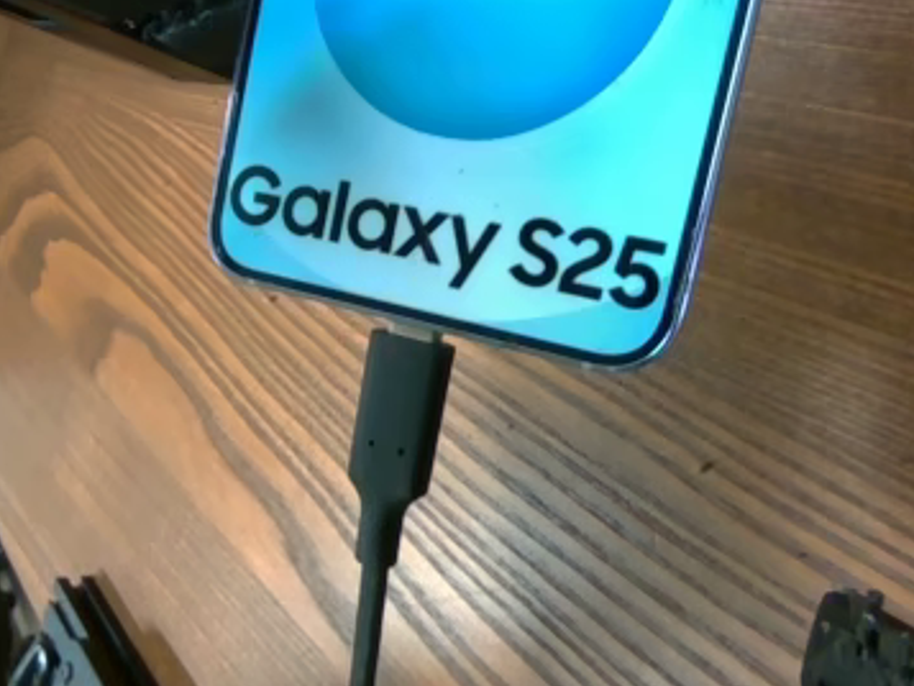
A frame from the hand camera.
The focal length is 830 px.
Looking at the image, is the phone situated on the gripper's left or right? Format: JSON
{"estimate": "right"}
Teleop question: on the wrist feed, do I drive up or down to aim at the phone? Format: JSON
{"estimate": "up"}
